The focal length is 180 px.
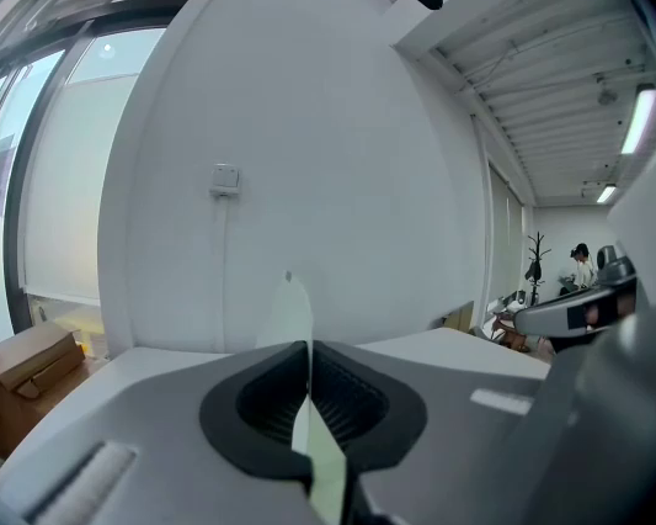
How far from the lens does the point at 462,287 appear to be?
44.63 inches

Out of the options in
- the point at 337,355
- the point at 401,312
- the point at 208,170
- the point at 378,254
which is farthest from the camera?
the point at 401,312

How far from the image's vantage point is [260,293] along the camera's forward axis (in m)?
0.528

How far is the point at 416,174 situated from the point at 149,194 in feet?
3.514

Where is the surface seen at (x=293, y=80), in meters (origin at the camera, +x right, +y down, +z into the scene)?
(-0.110, -0.673, 0.501)

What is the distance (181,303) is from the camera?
1.388 feet

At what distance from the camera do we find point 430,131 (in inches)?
35.13

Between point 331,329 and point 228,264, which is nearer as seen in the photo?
point 228,264

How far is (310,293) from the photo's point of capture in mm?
601

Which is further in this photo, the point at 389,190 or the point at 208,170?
the point at 389,190

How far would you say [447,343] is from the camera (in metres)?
0.609

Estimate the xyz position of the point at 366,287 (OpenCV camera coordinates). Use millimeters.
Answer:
(146, 97, 706)

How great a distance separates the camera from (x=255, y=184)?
1.616ft

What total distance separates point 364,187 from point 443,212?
0.588 m

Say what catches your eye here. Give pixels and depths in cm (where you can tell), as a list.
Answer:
- cover (286, 308)
- white wall (286, 125): 51.3 cm

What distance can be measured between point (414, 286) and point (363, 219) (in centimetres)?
42.6

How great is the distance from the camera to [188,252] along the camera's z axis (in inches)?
16.70

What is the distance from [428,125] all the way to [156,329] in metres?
1.580
